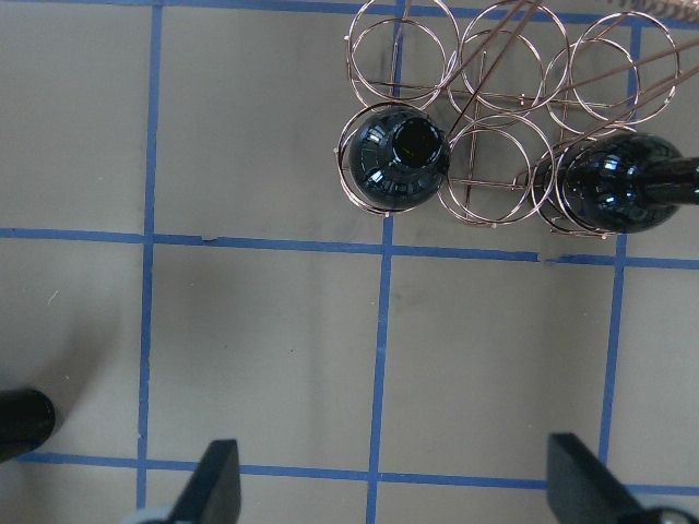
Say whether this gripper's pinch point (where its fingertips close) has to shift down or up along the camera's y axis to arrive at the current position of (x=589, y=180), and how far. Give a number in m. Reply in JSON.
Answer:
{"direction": "up", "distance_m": 0.116}

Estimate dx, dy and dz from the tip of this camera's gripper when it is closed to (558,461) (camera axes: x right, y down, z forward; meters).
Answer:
(0.044, -0.005, -0.023)

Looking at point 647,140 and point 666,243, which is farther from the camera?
point 666,243

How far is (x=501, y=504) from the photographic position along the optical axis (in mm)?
534

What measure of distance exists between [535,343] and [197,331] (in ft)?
1.15

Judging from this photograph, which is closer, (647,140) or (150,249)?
(647,140)

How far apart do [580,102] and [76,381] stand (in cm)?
59.1

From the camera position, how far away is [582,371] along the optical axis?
524 mm

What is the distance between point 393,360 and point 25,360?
0.39m

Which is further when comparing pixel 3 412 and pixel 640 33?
pixel 640 33

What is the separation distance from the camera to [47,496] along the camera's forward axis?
0.54 m

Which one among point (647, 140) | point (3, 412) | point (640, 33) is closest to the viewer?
point (647, 140)

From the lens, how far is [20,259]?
1.714 feet

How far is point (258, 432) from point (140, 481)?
0.14 meters

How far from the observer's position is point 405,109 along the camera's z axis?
1.149ft

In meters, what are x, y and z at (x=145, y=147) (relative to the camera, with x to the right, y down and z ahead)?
(-0.214, -0.113, 0.514)

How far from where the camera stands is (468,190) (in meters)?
0.51

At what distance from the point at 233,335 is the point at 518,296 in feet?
0.98

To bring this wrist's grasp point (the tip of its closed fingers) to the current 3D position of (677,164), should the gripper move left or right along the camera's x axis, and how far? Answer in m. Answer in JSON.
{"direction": "right", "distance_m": 0.176}

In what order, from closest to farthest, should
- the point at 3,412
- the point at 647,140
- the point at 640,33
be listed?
1. the point at 647,140
2. the point at 3,412
3. the point at 640,33

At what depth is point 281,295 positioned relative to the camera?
1.713 feet

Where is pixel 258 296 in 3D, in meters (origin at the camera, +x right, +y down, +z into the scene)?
(-0.101, 0.039, 0.522)

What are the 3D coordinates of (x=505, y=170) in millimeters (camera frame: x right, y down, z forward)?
(151, -89, 512)

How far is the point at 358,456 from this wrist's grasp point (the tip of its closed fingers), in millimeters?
401

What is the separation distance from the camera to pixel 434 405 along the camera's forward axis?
1.731 feet

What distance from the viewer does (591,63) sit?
506mm

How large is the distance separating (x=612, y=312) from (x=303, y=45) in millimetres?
417
